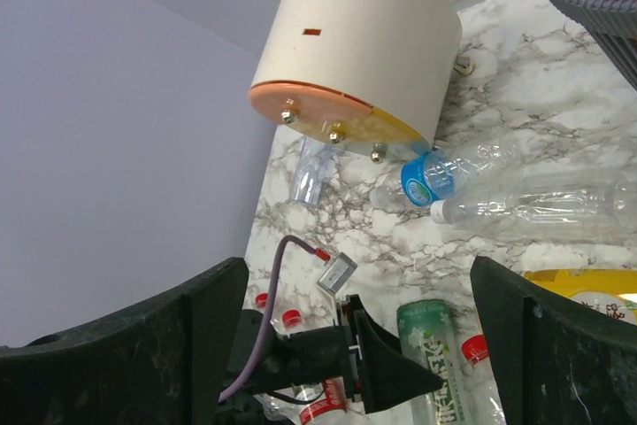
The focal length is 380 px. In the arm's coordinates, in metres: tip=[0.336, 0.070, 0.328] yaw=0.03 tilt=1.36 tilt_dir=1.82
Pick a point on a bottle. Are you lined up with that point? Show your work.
Bottle: at (422, 181)
Spot straight below the gripper: (608, 324)
Offset right in the picture ≈ -0.157 m
Offset up in the picture ≈ 0.183 m
Picture right, in the arm's axes = (cos(yaw), sin(yaw)) = (cos(0.03), sin(0.03)) = (1.000, 0.030)
Picture up, in the arm's axes = (-sin(yaw), cos(yaw)) = (-0.030, 1.000)
Move = offset right * picture right + offset up * picture up = -0.157 * (1.000, 0.030) + 0.183 * (-0.030, 1.000) = (-0.162, 0.178) m
New position = tip + move = (0.336, 0.070) + (-0.162, 0.178) = (0.174, 0.248) m
Distance to move = sqrt((-0.162)^2 + 0.178^2) = 0.241 m
Lined up (within 0.02 m)? 0.241 >= 0.02, so no
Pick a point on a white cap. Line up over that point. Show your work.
White cap: at (438, 207)
Spot straight below the gripper: (608, 324)
Offset right in the picture ≈ -0.147 m
Offset up in the picture ≈ 0.149 m
Picture right, in the arm's axes = (cos(yaw), sin(yaw)) = (cos(0.03), sin(0.03)) = (1.000, 0.030)
Picture up, in the arm's axes = (-sin(yaw), cos(yaw)) = (-0.030, 1.000)
Move = offset right * picture right + offset up * picture up = -0.147 * (1.000, 0.030) + 0.149 * (-0.030, 1.000) = (-0.151, 0.145) m
New position = tip + move = (0.336, 0.070) + (-0.151, 0.145) = (0.185, 0.215) m
Distance to move = sqrt((-0.151)^2 + 0.145^2) = 0.209 m
Lined up before moving (within 0.02 m)? 0.209 >= 0.02, so no
